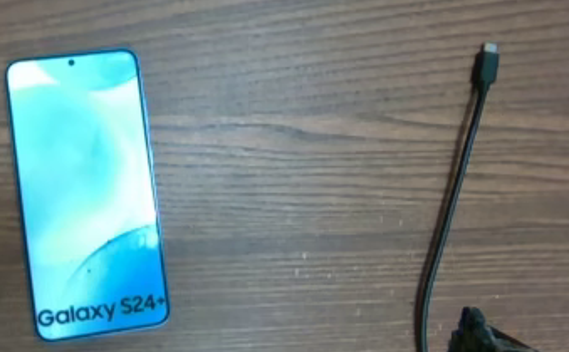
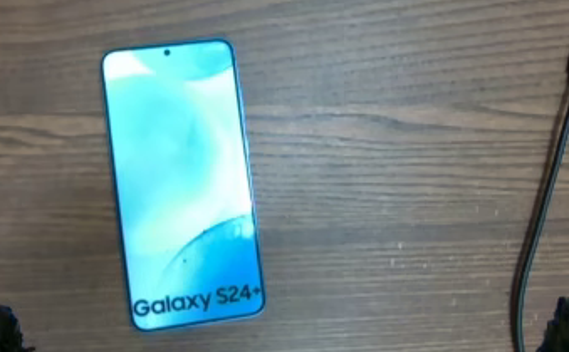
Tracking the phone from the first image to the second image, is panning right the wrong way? no
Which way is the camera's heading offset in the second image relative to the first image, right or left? left
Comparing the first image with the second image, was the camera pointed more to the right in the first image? yes
